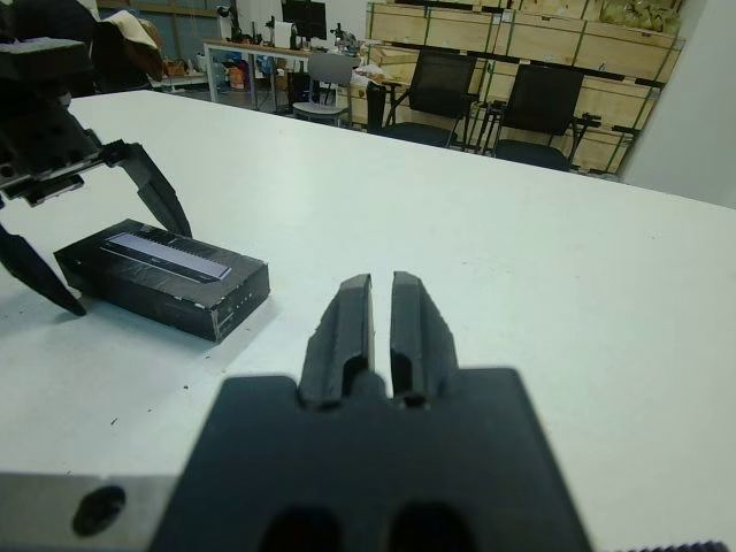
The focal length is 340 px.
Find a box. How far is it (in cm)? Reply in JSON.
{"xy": [161, 277], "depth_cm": 20.7}
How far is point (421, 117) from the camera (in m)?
2.78
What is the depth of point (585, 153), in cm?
259.5
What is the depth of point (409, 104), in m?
2.66
